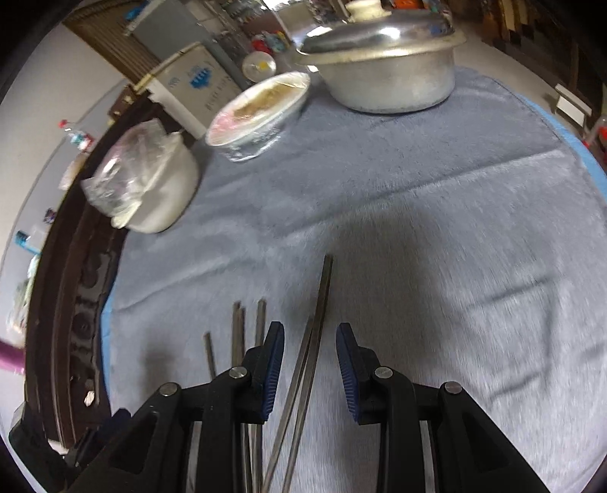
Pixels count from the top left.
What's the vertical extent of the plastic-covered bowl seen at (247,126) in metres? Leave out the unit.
0.032
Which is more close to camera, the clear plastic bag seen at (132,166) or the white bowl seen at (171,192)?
clear plastic bag
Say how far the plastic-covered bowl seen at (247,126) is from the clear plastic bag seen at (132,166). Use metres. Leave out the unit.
0.174
